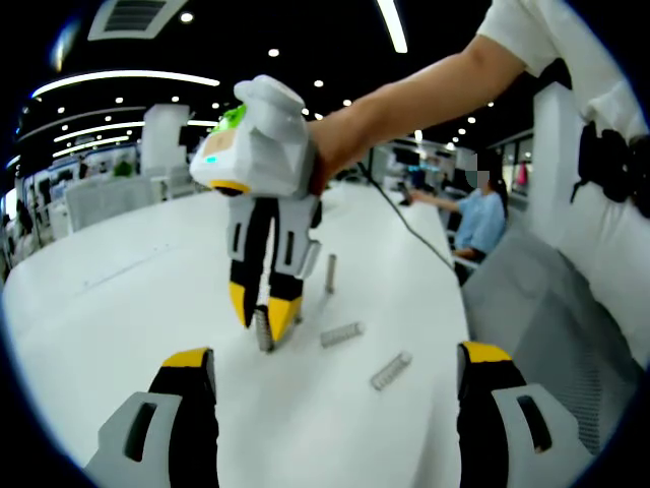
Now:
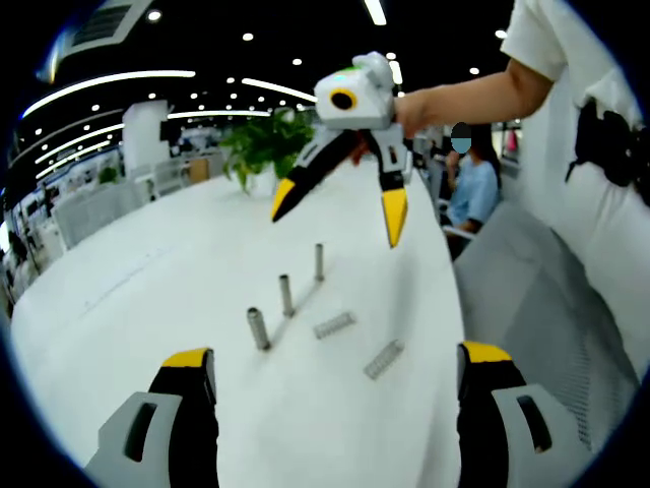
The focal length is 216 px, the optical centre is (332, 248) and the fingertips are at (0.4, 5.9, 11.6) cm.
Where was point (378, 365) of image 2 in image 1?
[384, 377]
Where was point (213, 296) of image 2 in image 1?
[219, 294]
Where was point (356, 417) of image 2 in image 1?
[359, 427]
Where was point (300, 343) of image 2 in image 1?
[306, 349]
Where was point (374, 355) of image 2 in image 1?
[380, 367]
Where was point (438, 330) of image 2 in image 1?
[443, 346]
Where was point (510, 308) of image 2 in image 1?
[516, 327]
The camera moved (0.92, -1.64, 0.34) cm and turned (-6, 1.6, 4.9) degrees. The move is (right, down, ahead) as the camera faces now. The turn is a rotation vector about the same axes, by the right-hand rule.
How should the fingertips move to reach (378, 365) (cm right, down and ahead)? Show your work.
In image 1: (384, 377)
Lens distortion: too large to triangulate
Depth by eye ≈ 19.6 cm
Right of the camera ≈ 4.8 cm
Down from the camera ≈ 12.0 cm
From the fingertips = (right, down, depth) - fingertips = (4.8, 12.0, 19.6) - (0.4, 5.9, 11.6) = (4.4, 6.1, 8.0) cm
Is that point where the fingertips would close? no
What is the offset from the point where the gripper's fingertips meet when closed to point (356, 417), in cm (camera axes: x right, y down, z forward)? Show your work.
In image 1: (359, 427)
Lens distortion: large, but it has little effect on this depth
Corrected for the turn = (359, 427) rotated by (6, -1.6, -4.9) degrees = (364, 389)
Shift in y = 389 - 417 = -28 px
Pixels from centre = 389 - 248 = 141 px
Depth = (focal length · move down - pixels from centre · move ahead) / shift = (216 · (-1.64) - 141 · 0.34) / (-28) = (-354.24 - 47.94) / (-28) = -402.18 / (-28) = 14.4 cm
Right of the camera ≈ 2.1 cm
Down from the camera ≈ 14.6 cm
From the fingertips = (right, down, depth) - fingertips = (2.1, 14.6, 14.4) - (0.4, 5.9, 11.6) = (1.7, 8.7, 2.8) cm
Is that point where the fingertips would close? no
